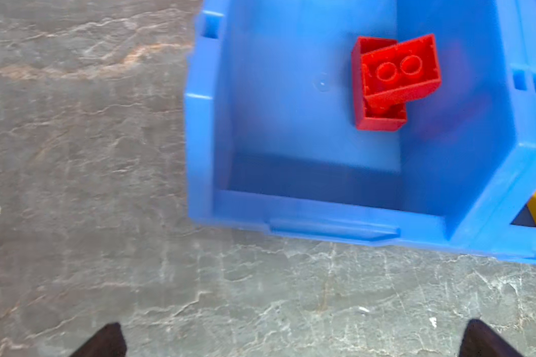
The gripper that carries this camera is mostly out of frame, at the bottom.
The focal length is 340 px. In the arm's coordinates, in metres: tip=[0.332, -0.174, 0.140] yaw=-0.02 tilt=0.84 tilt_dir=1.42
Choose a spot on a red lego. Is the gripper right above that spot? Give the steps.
Red lego: pixel (396, 70)
Going straight down, the gripper lands at: (257, 312)
Gap right in the image ≈ 0.081 m
Gap up in the image ≈ 0.136 m
Image right, in the arm's axes = (cos(yaw), sin(yaw)) = (cos(-0.02), sin(-0.02)) = (1.000, -0.020)
Image up, in the arm's axes = (-sin(yaw), cos(yaw)) = (0.020, 1.000)
Move = gap right * image right + gap up * image up = 0.081 * (1.000, -0.020) + 0.136 * (0.020, 1.000) = (0.084, 0.134) m
Goal = tip + move = (0.332, -0.174) + (0.084, 0.134) = (0.416, -0.040) m
Length of the move = sqrt(0.084^2 + 0.134^2) = 0.158 m
Lined up (within 0.02 m)? 0.158 >= 0.02, so no
